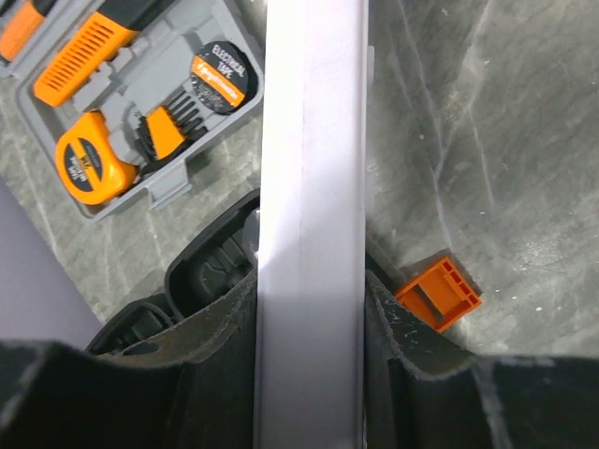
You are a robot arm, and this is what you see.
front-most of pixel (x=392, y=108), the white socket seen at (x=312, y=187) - the white socket seen at (x=312, y=187)
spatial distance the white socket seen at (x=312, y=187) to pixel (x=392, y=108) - 5.8 in
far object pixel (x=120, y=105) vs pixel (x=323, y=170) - pixel (x=120, y=105)
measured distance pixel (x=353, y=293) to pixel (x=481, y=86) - 6.5 in
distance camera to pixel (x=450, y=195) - 9.3 in
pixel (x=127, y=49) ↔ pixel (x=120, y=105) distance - 1.5 in
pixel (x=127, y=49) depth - 11.3 in
